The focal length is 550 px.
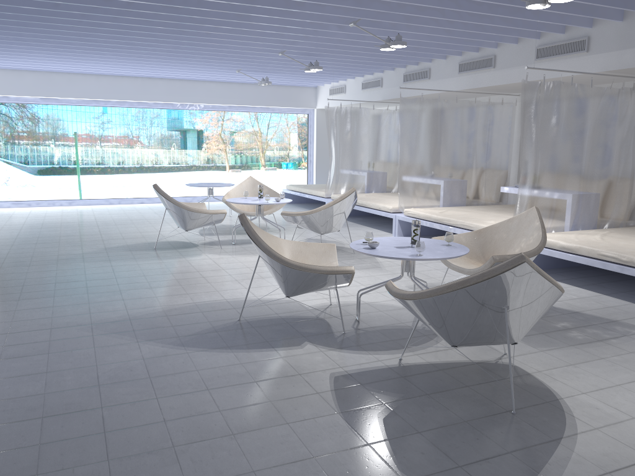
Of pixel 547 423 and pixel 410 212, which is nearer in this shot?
pixel 547 423

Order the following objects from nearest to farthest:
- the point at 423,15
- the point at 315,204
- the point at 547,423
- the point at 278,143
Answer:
the point at 547,423
the point at 423,15
the point at 315,204
the point at 278,143

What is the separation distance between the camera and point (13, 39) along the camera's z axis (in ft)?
22.6

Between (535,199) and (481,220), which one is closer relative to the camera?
(535,199)

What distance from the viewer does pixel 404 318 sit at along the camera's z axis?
3971mm

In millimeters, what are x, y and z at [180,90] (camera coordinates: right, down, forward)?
(-2711, -2919, 10854)

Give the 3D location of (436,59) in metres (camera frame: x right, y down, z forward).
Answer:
(1.76, -2.62, 8.09)

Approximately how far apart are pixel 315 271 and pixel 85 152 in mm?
10126

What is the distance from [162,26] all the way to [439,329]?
4.79 m

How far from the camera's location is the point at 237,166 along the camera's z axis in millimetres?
13387

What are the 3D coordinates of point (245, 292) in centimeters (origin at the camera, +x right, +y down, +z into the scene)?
(-60, 46, 459)

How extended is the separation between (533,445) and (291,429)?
102 cm

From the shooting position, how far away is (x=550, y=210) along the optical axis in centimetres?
556

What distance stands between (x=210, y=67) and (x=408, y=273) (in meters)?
6.69

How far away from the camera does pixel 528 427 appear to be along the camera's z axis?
2444 mm

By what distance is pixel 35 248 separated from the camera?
636 cm

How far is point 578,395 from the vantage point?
2.78 m

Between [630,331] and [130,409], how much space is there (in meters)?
3.23

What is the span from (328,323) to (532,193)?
109 inches

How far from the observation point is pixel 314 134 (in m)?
12.2

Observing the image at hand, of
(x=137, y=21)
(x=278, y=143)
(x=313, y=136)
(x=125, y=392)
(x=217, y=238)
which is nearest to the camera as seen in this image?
(x=125, y=392)

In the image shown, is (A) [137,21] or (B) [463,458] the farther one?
(A) [137,21]

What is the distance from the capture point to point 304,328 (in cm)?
373
